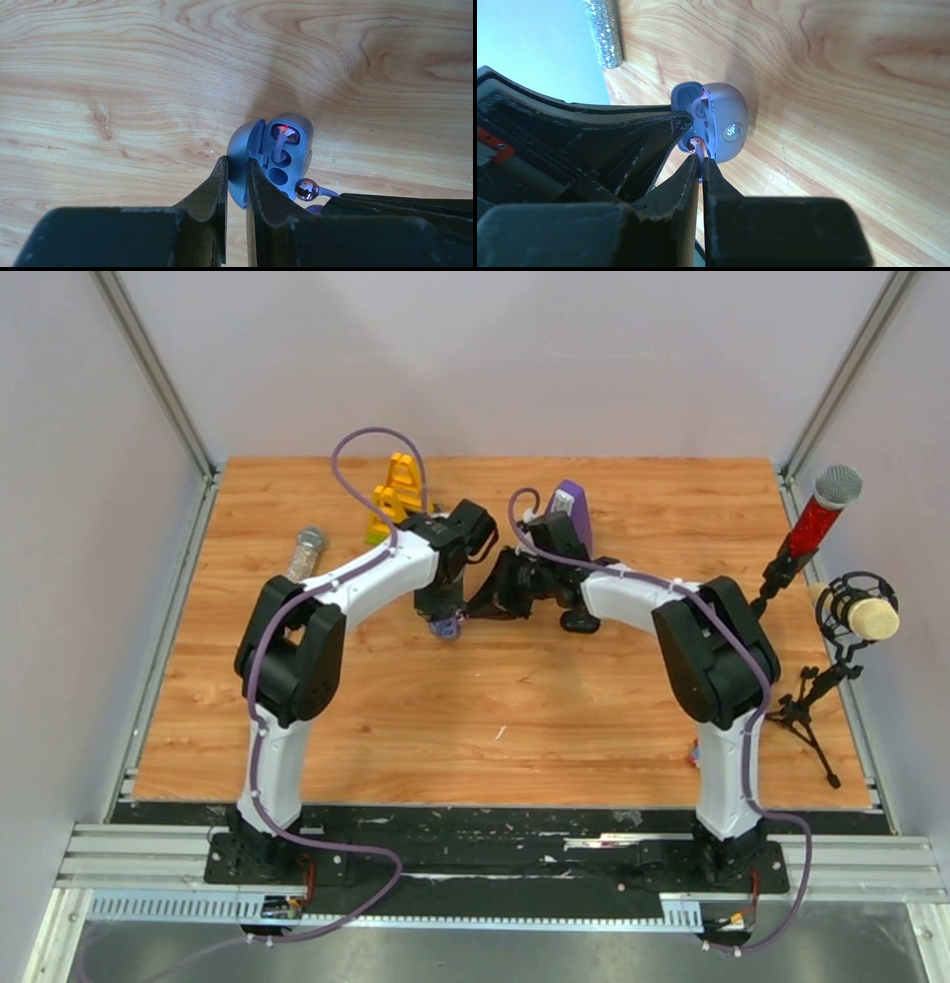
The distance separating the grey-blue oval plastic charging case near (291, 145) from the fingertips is 3.4 centimeters.
